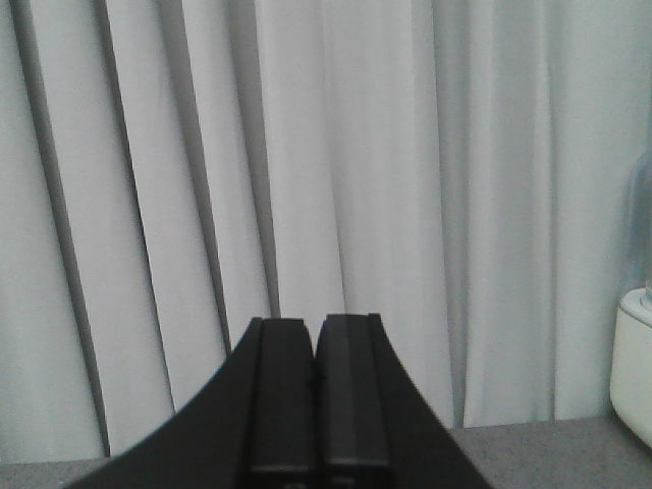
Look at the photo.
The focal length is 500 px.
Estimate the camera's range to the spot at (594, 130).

615 mm

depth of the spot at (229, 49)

589 mm

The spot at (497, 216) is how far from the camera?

627 mm

